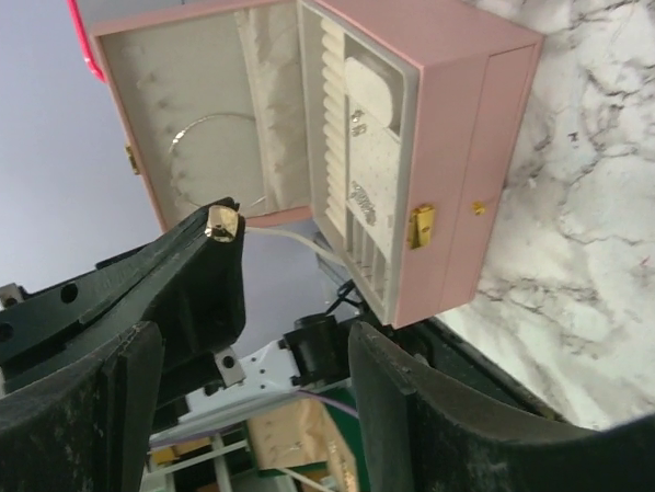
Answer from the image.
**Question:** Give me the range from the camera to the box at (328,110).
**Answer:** 43.7 cm from the camera.

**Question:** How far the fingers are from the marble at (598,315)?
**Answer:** 25.2 cm.

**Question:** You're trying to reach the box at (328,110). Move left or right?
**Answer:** Looks like right.

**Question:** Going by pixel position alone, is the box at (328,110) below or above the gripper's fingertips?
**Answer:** In the photo, the box at (328,110) is above the gripper's fingertips.

